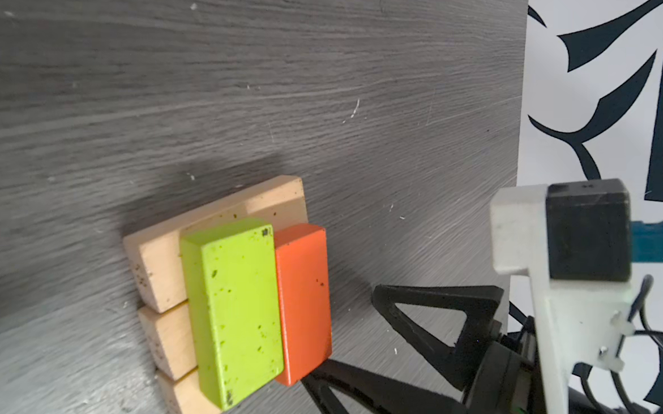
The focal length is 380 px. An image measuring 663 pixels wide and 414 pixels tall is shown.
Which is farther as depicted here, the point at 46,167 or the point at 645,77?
the point at 645,77

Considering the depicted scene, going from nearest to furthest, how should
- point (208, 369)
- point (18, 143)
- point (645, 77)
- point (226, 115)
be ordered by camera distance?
point (18, 143)
point (208, 369)
point (226, 115)
point (645, 77)

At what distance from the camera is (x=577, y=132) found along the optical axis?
0.490 meters

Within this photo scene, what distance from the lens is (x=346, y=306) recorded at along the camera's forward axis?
232 millimetres

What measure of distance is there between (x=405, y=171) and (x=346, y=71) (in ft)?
0.288

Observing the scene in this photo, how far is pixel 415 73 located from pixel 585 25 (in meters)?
0.334

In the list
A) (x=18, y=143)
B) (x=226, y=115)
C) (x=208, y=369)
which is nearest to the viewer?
(x=18, y=143)

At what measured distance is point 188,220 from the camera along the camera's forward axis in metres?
0.135

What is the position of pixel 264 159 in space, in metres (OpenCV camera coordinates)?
(-0.030, -0.020, 0.172)

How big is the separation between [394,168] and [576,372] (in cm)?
14.8

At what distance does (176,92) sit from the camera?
138 millimetres

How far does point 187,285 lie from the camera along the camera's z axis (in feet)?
0.425

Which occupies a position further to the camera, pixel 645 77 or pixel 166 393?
pixel 645 77

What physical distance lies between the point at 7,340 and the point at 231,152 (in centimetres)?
9.2

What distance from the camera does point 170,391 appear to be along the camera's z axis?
0.137 metres

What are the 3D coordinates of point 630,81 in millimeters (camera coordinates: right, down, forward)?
(346, -134, 446)

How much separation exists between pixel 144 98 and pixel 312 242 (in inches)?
3.10

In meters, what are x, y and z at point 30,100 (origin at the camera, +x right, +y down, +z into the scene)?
(-0.084, -0.027, 0.107)

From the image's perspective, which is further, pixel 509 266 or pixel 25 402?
pixel 509 266

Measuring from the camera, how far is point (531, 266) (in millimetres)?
138

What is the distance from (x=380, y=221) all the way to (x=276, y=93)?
111mm

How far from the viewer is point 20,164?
0.349 ft

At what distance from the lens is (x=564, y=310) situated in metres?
0.139
